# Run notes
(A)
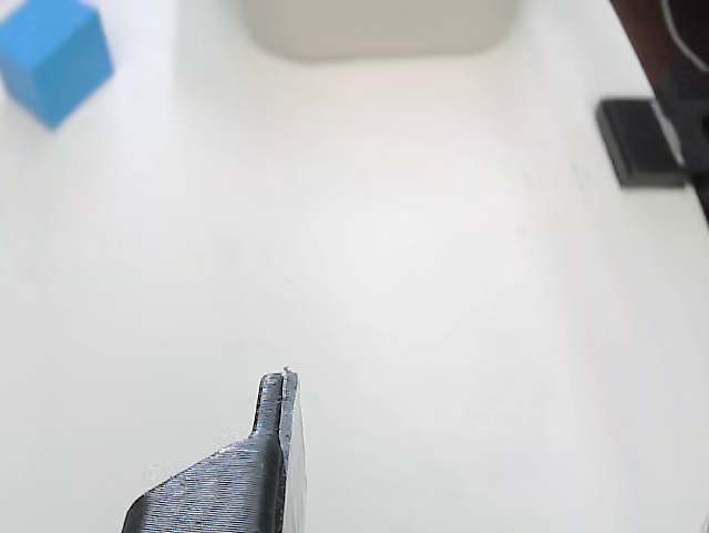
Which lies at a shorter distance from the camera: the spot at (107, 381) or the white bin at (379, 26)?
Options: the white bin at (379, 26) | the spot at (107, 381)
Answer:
the spot at (107, 381)
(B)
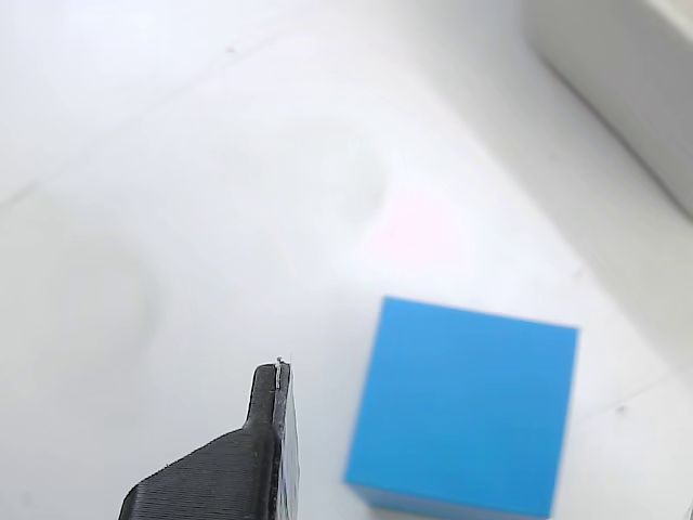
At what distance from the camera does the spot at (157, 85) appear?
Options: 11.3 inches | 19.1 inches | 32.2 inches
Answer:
11.3 inches
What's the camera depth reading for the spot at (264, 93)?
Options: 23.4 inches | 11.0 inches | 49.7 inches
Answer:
11.0 inches
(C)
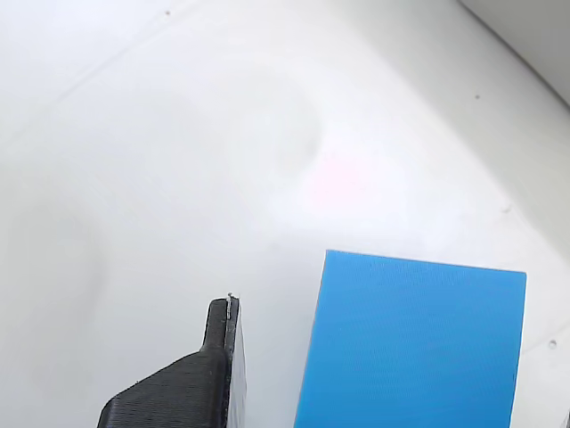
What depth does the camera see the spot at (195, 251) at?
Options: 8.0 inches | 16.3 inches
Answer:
8.0 inches
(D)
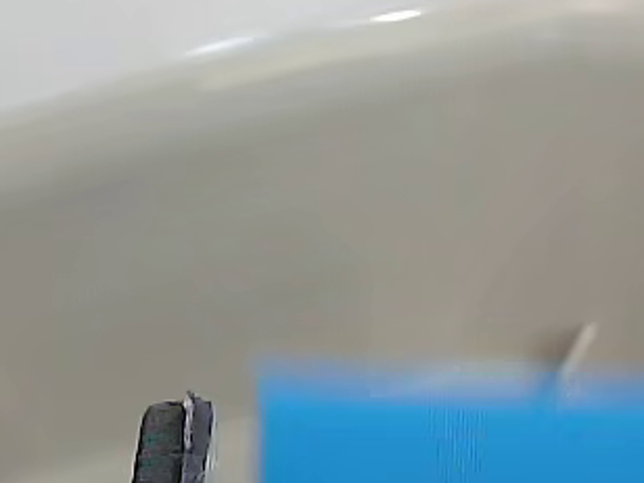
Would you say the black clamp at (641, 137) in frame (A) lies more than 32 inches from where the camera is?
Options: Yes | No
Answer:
No
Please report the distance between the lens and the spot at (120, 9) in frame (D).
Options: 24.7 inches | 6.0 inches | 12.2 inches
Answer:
12.2 inches
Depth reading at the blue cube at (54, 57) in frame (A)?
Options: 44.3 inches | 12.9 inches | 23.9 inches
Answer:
12.9 inches
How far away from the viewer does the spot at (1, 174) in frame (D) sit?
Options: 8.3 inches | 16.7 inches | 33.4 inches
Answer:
8.3 inches
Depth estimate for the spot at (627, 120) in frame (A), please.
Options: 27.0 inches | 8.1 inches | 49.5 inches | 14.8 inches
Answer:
14.8 inches
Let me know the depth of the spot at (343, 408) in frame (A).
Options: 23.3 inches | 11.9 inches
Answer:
11.9 inches
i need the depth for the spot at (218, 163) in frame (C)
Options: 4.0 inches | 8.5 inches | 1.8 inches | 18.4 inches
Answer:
8.5 inches
